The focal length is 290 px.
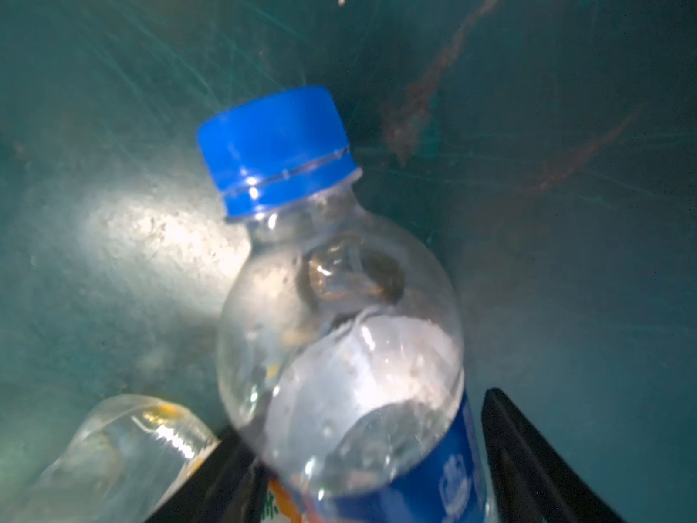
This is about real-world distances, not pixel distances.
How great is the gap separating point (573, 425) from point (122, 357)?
196mm

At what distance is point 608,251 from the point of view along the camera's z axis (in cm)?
9.7

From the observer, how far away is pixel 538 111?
8.1 cm

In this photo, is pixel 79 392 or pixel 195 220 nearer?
pixel 195 220

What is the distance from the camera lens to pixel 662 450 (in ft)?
0.437

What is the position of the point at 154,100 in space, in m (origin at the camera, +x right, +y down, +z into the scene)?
(-0.057, -0.045, 0.089)

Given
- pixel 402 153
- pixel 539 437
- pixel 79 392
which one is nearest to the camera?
pixel 539 437

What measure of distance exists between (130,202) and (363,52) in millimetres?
88

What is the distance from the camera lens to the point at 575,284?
10.3cm

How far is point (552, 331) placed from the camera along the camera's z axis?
0.365 feet

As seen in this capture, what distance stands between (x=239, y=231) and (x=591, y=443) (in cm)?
17.7

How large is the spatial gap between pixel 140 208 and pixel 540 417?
6.98 inches

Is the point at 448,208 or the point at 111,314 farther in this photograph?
the point at 111,314

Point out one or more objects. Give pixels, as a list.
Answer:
- blue-capped bottle (347, 344)

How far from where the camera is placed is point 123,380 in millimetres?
136

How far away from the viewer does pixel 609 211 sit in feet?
0.298

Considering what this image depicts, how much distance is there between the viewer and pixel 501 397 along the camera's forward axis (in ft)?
0.271

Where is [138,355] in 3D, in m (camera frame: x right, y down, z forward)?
(-0.085, 0.035, 0.130)
